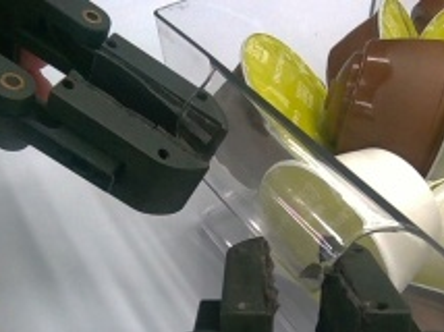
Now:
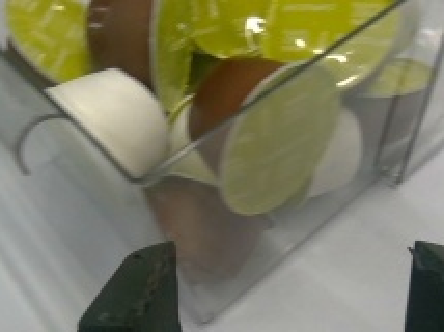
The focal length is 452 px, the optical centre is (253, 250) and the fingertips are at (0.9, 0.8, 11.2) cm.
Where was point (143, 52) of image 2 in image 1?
[429, 141]
